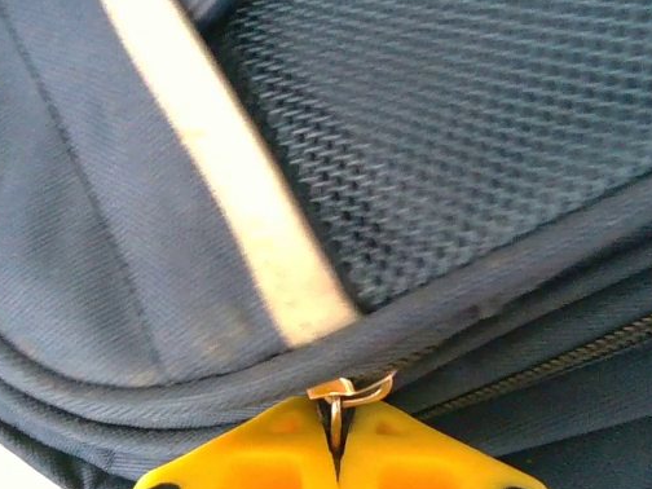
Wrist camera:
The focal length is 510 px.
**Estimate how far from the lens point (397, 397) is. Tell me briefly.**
The depth of point (397, 397) is 95 millimetres.

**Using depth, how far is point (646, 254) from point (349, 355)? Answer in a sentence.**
The real-world distance between point (646, 254) and point (349, 355) is approximately 46 millimetres.

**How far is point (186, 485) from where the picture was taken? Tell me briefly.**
The scene depth at point (186, 485) is 63 millimetres.

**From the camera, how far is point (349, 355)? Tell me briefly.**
Measured from the camera, point (349, 355) is 76 millimetres away.

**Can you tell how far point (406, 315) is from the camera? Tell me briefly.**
The scene depth at point (406, 315) is 74 millimetres.

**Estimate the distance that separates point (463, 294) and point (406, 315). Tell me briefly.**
Point (463, 294) and point (406, 315) sit about 9 millimetres from each other.

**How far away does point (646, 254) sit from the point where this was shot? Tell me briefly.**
The distance from the camera to point (646, 254) is 73 millimetres.

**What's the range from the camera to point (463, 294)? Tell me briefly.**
Point (463, 294) sits 73 millimetres from the camera.

